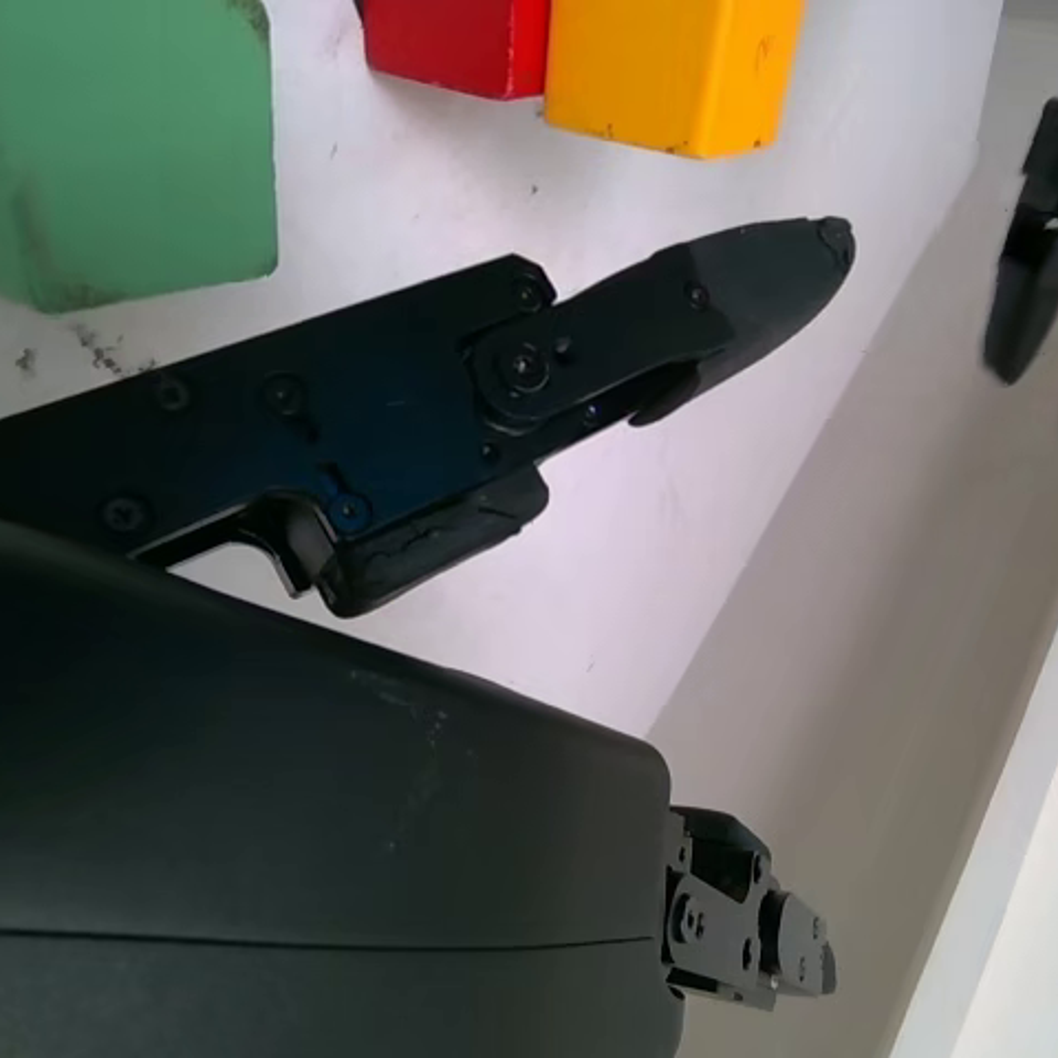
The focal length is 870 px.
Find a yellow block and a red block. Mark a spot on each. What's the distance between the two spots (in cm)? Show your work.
Yellow block: at (664, 76), depth ≈ 19.4 cm
Red block: at (463, 45), depth ≈ 20.4 cm
Gap in the image plane ≈ 4.9 cm
Depth gap = 20.4 - 19.4 = 1.0 cm
Total distance = √(gap in the image plane² + depth gap²) = √(4.9² + 1.0²) = 5.0 cm
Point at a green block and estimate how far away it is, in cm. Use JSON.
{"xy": [78, 159], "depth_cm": 12.7}
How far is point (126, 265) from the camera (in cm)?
13.9
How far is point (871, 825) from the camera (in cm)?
84.0
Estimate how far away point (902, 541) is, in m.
0.98
